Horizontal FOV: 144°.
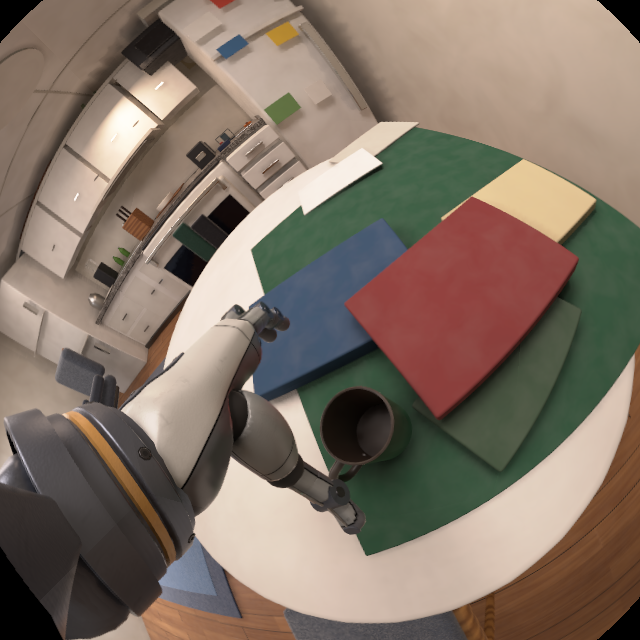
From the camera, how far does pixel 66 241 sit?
6.205 ft

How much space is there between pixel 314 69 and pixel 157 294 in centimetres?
295.5

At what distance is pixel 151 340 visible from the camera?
3053 millimetres

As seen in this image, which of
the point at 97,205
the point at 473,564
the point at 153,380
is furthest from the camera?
the point at 97,205

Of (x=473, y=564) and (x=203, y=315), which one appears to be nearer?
(x=473, y=564)

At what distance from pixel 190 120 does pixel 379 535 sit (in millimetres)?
3471

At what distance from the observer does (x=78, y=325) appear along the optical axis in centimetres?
218.4

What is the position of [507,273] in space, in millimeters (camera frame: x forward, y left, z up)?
(248, -228, 56)

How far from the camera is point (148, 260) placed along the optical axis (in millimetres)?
1929

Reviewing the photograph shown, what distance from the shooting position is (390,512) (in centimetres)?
24.9

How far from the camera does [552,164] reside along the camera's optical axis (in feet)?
2.771

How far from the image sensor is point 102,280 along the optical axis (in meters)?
2.438

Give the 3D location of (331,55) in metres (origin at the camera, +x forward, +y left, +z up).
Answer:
(1.286, -0.095, 2.176)

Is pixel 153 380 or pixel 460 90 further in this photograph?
pixel 460 90

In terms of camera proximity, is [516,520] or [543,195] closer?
[516,520]

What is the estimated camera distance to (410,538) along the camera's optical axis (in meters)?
0.217

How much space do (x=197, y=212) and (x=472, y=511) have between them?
7.939ft

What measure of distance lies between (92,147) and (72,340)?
236.1 centimetres

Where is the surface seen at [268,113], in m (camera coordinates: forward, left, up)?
(1.556, 0.415, 1.664)

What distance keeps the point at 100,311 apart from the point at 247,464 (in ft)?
12.029

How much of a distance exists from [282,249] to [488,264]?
1.654 ft

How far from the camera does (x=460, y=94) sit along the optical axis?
41.18 inches

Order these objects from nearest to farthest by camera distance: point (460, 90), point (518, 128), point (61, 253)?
point (518, 128)
point (460, 90)
point (61, 253)
